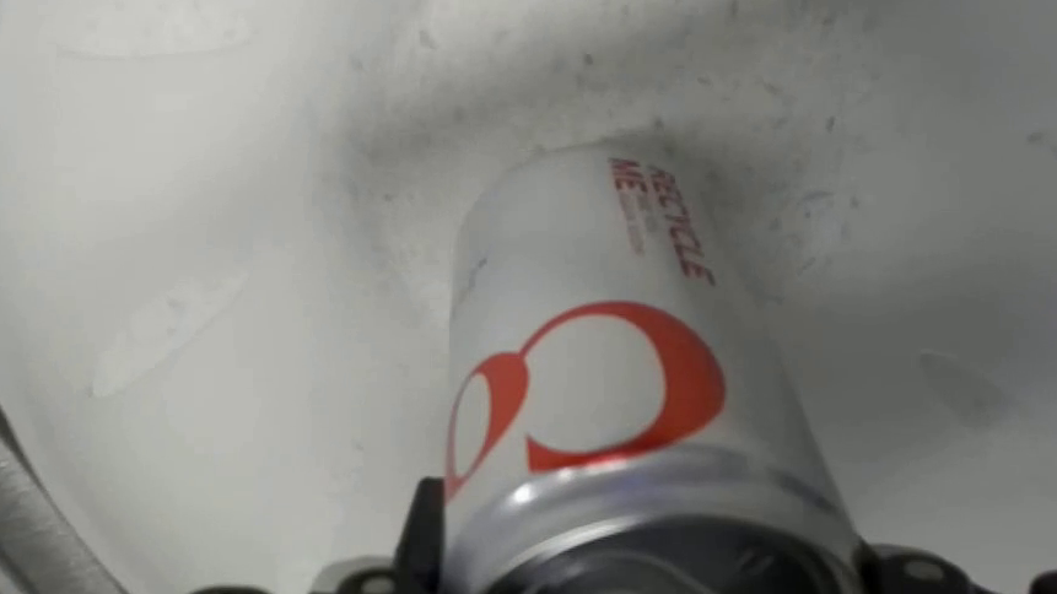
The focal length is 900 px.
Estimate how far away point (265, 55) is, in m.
0.188
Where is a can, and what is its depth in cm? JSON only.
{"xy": [656, 543], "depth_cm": 11.9}
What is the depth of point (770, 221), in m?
0.206
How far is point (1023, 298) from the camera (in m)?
0.215
